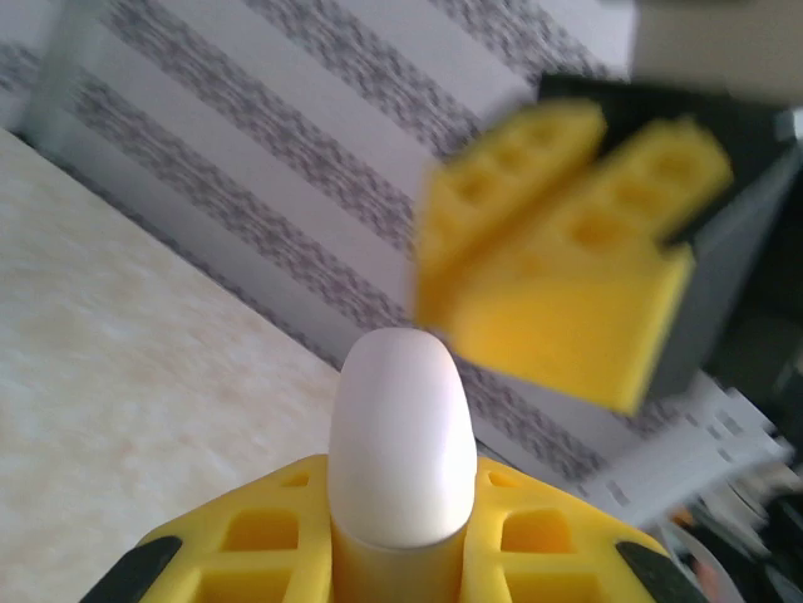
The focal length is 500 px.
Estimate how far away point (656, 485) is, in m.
0.396
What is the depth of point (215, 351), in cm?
56.9
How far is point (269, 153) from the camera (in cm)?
67.1
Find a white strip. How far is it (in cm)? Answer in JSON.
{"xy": [154, 93], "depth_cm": 66.3}
